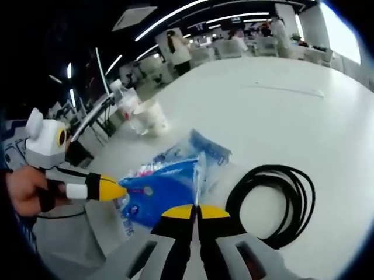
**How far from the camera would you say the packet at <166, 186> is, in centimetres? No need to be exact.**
14 centimetres

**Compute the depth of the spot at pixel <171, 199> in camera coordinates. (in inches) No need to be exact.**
5 inches

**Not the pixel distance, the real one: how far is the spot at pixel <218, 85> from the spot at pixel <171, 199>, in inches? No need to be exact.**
16 inches

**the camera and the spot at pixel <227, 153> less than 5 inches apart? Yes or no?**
no

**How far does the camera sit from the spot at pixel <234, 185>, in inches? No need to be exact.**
6 inches

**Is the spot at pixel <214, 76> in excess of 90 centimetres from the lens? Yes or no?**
no

